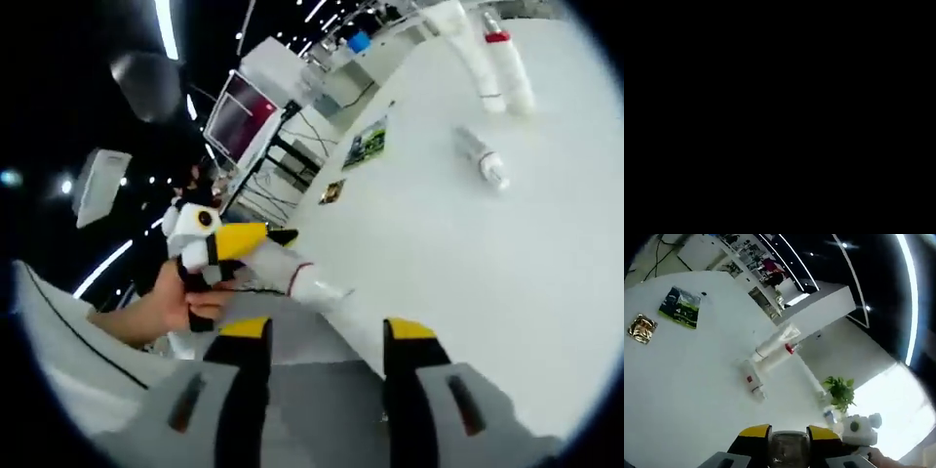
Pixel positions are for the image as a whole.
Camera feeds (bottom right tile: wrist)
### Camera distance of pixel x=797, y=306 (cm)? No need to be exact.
287cm

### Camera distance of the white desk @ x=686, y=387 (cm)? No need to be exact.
16cm

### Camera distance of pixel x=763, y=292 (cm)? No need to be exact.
230cm

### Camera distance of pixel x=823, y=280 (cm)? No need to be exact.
387cm

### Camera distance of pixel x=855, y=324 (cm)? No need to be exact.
322cm

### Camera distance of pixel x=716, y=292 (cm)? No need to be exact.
47cm

